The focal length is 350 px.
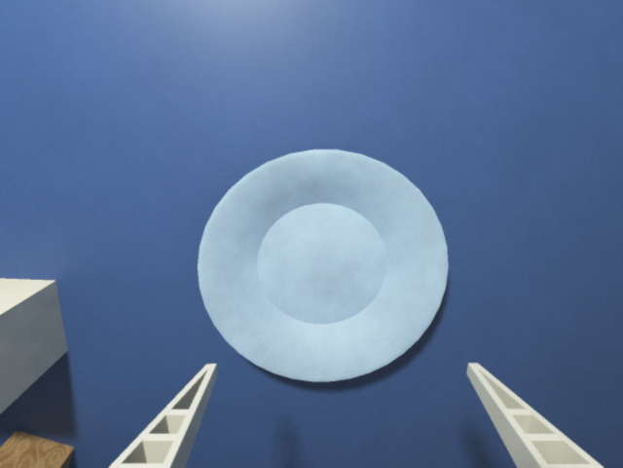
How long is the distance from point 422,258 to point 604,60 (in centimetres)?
14.5

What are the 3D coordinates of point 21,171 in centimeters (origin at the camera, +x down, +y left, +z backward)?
(-3.6, 16.8, -20.5)

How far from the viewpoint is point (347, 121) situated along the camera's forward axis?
7.85 inches

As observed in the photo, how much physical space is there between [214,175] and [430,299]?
148 millimetres

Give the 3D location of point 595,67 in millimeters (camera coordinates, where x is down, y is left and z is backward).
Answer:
(-91, -156, -193)

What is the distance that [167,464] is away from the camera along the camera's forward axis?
96 mm

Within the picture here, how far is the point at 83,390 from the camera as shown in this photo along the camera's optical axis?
25.0 centimetres

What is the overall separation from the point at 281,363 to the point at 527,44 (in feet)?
0.757

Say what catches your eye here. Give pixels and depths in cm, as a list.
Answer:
- plate (322, 265): 22.0 cm

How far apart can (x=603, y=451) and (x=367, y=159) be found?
29.9cm

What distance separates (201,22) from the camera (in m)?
0.184

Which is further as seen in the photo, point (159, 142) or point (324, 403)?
point (324, 403)

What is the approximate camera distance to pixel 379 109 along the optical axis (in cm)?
19.8

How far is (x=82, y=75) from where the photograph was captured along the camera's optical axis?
191 mm

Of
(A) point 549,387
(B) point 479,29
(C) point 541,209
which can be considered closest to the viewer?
(B) point 479,29

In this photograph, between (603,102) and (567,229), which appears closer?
(603,102)

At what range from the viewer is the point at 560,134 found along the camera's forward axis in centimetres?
20.3

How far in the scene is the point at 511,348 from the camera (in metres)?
0.245
